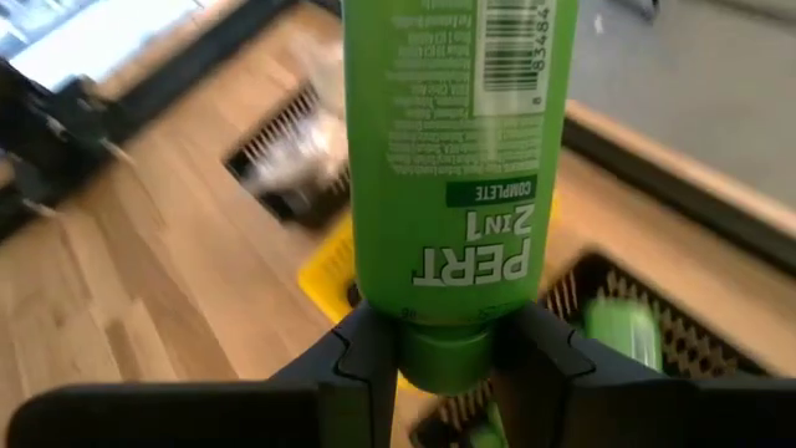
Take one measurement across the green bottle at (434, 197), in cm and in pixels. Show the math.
Actual size ~ 3.8 cm
Endpoints: (352, 197), (551, 197)
Size in pixels = 551 - 352 = 199 px
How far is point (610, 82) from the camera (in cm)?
137.0
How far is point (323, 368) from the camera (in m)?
0.060
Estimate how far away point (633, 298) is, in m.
0.233
